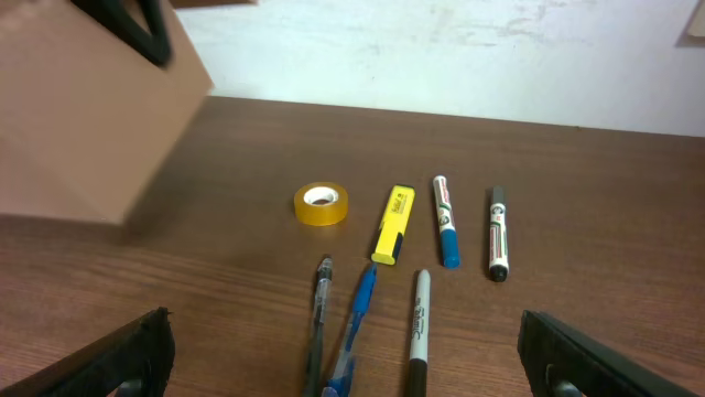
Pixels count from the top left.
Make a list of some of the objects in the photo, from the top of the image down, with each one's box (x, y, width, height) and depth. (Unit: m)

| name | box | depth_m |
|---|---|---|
| blue and white marker | [433, 175, 27, 94] | 0.341 |
| yellow tape roll | [294, 182, 54, 44] | 0.384 |
| yellow box | [371, 185, 44, 80] | 0.364 |
| black and white marker | [489, 186, 20, 96] | 0.330 |
| black pen | [302, 256, 31, 141] | 0.309 |
| blue pen | [322, 264, 55, 133] | 0.255 |
| black and white marker | [406, 270, 25, 127] | 0.232 |

